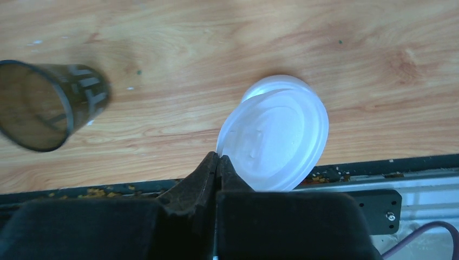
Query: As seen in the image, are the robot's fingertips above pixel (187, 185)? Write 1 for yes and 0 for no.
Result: 1.
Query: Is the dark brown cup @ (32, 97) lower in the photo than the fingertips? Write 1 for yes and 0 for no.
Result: 0.
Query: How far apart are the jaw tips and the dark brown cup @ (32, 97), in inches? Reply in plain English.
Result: I'd put it at 9.5 inches.
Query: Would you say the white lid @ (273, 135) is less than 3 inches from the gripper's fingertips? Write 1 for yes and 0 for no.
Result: 1
